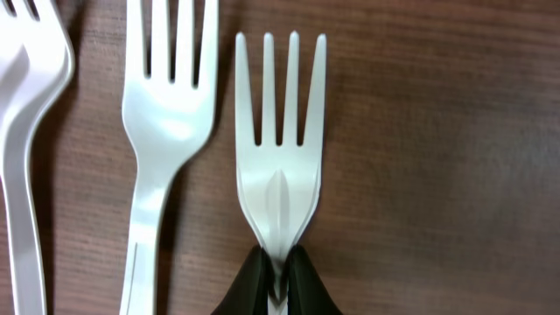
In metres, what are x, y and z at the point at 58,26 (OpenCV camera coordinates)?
(-0.064, -0.038, 0.081)

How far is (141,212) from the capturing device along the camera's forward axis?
3.67 inches

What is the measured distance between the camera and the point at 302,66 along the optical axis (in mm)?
85

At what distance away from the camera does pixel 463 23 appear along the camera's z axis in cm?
8.4

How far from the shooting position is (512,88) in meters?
0.088

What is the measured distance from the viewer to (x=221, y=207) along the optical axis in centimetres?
9.6

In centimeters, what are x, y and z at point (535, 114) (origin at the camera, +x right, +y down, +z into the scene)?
(8.2, -1.4, 9.0)

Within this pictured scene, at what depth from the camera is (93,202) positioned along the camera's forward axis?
3.74 inches

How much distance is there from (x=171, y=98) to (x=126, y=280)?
6.6cm

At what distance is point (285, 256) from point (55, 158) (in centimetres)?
8.2

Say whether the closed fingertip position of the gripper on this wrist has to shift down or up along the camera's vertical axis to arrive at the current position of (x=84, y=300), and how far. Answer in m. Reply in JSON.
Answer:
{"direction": "down", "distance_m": 0.018}

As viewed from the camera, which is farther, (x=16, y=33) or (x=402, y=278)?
(x=402, y=278)

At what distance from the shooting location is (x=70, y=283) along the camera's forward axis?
0.101 meters

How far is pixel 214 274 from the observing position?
0.331 feet

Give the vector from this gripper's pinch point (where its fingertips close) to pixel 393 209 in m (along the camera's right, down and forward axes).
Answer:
(0.039, -0.016, 0.001)

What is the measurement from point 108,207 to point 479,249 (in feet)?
0.426

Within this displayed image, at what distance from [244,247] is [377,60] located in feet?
0.245

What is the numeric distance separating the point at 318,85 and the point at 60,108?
8.1cm

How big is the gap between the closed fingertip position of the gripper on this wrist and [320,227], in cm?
1.8

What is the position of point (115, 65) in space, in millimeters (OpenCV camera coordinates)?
(-50, -28, 86)

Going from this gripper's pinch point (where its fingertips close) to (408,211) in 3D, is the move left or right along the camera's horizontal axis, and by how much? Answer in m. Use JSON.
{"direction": "right", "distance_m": 0.044}

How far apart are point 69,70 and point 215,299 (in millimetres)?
89

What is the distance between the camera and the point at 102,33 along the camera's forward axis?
0.275 feet
